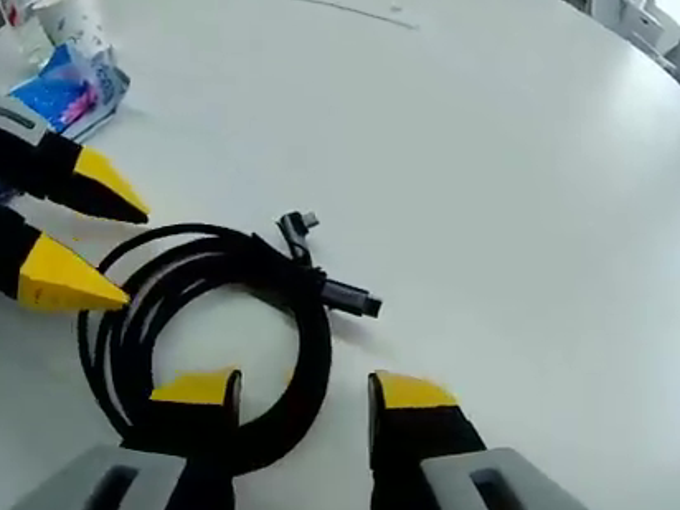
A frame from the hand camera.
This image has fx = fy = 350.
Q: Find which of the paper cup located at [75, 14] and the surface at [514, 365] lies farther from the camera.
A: the paper cup located at [75, 14]
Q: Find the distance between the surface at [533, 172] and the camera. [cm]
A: approx. 21.6 cm
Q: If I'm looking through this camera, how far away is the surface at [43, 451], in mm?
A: approx. 100 mm
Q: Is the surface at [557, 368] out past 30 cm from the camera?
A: no
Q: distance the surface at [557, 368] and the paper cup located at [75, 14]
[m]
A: approx. 0.434 m
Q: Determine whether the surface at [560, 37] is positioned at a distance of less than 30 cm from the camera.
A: no
